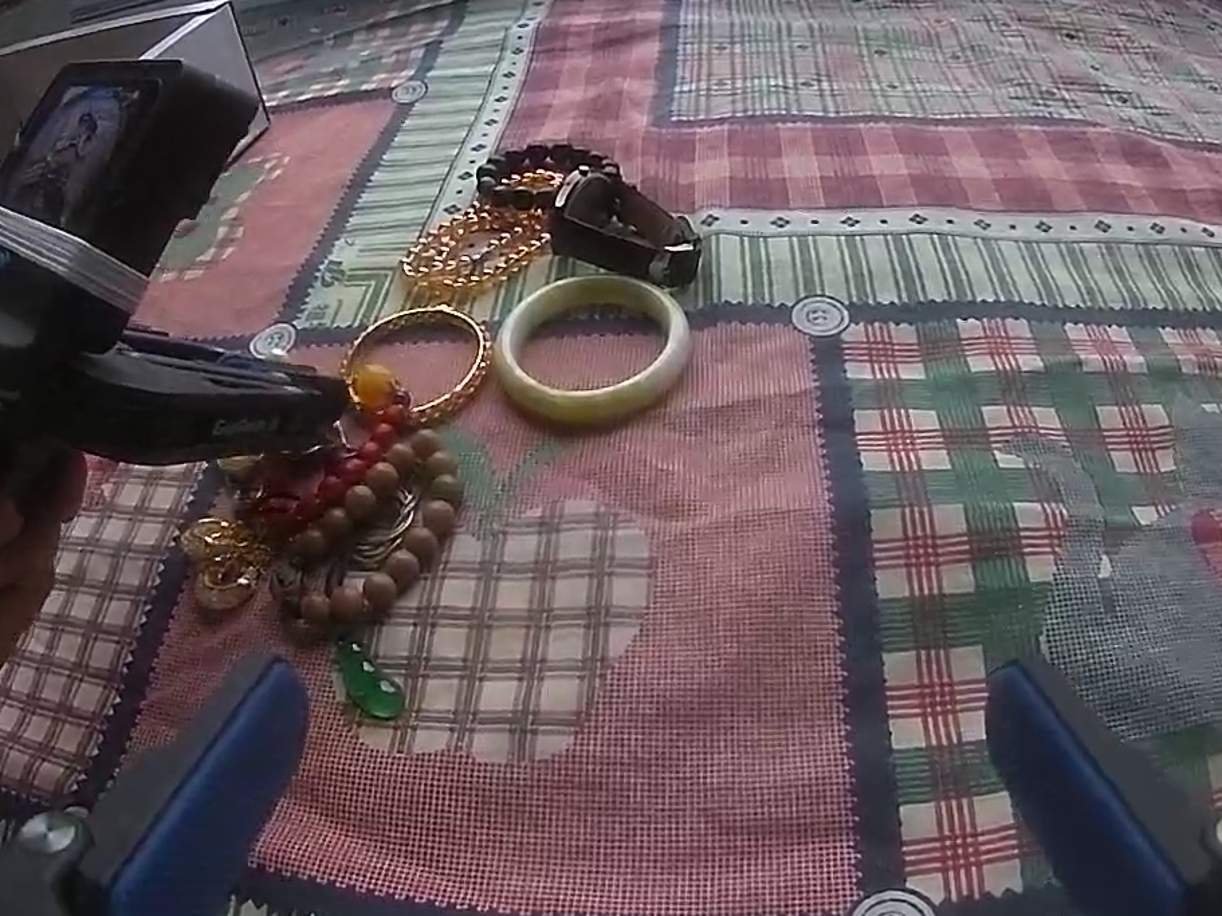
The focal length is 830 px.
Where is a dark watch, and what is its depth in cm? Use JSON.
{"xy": [606, 225], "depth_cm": 37.0}
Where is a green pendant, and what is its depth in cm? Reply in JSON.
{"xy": [369, 687], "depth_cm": 24.1}
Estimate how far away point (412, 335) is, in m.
0.352
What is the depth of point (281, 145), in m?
0.487
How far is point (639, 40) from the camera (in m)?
0.530
